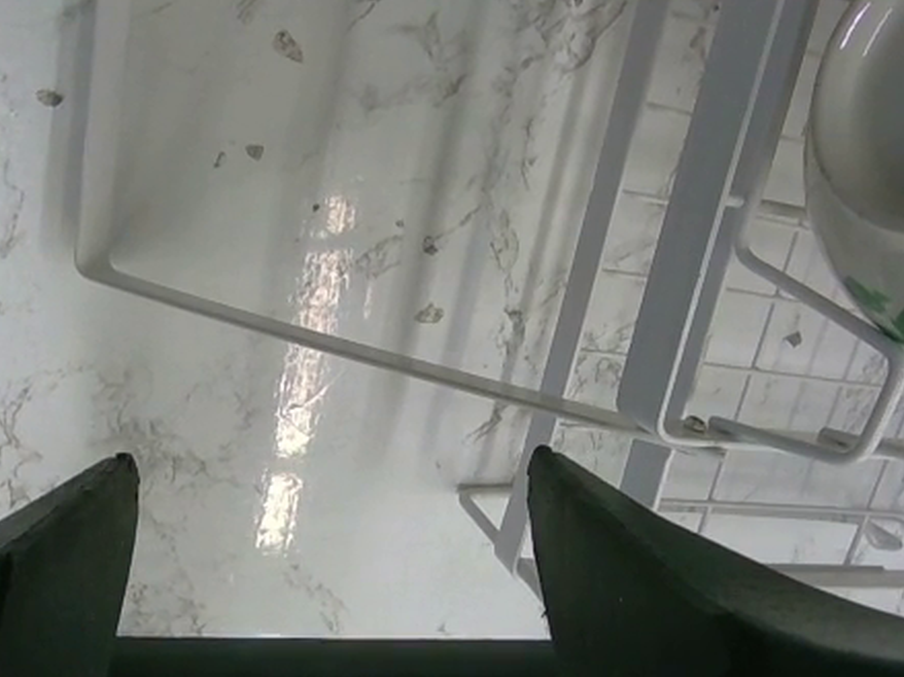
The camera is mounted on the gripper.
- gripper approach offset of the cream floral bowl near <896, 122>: 3.4 cm.
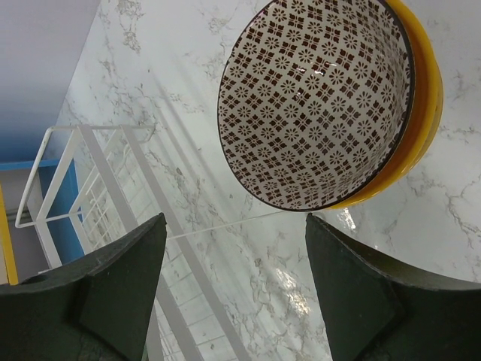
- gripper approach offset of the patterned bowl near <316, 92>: 9.3 cm.
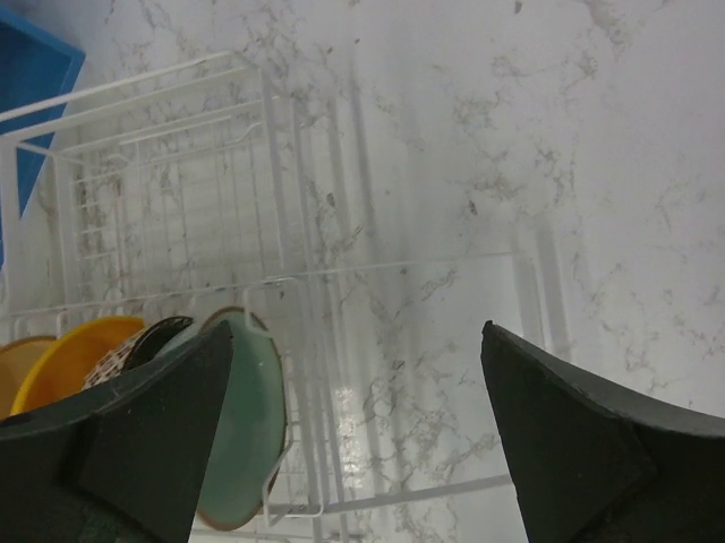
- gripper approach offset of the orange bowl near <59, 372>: 3.6 cm.
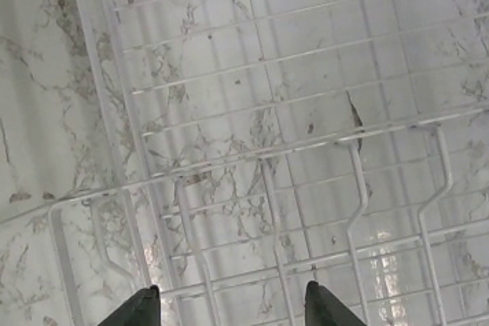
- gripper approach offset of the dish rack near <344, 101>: 22.6 cm.
